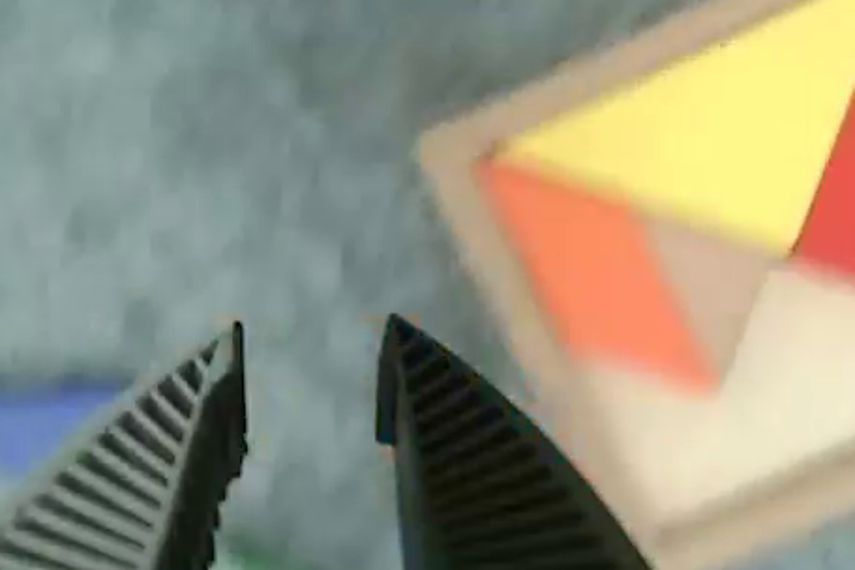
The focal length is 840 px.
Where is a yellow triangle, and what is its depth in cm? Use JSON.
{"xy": [719, 141], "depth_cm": 18.0}
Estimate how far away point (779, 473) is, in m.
0.193
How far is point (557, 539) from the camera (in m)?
0.087
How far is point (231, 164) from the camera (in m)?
0.193
